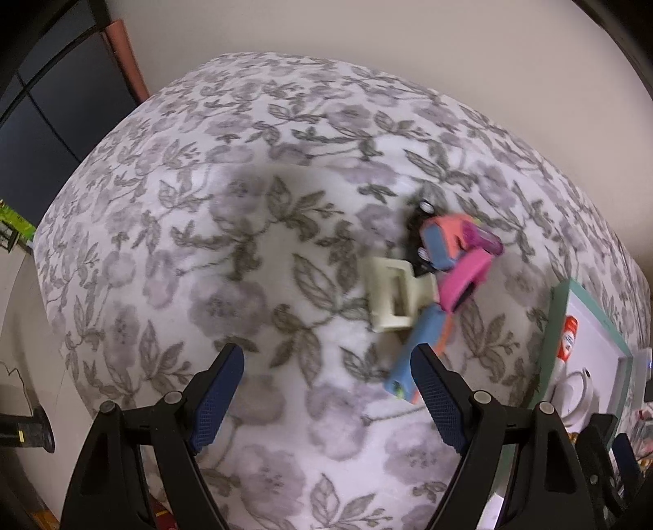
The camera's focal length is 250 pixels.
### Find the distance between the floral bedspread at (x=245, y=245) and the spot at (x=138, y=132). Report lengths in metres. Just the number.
0.395

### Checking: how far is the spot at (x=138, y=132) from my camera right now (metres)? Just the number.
0.319

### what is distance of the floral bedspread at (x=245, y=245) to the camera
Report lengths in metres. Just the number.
0.223

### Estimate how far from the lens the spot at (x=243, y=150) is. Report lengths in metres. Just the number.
0.270

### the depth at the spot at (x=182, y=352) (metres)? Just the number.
0.190

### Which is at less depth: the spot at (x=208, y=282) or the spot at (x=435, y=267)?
spot at (x=435, y=267)

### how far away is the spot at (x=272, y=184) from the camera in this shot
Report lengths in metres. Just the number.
0.242

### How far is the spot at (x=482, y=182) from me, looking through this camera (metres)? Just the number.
0.243

